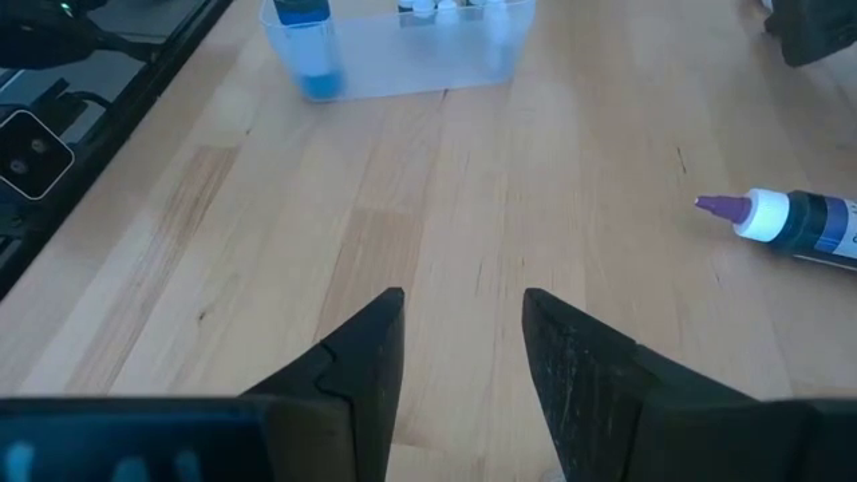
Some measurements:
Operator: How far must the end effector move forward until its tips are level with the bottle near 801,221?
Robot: 113 millimeters
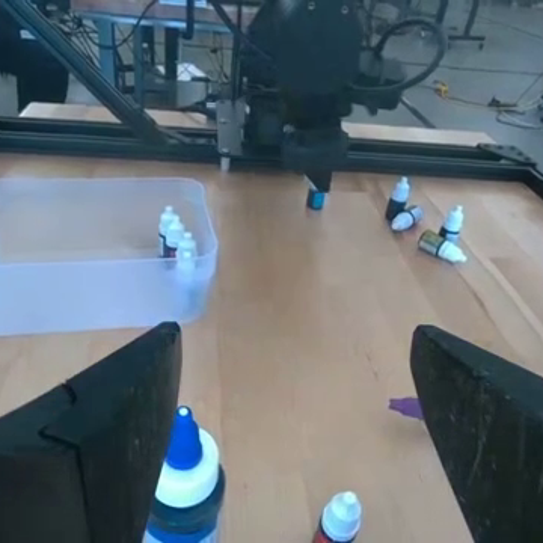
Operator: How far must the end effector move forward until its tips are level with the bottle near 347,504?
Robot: 79 millimeters
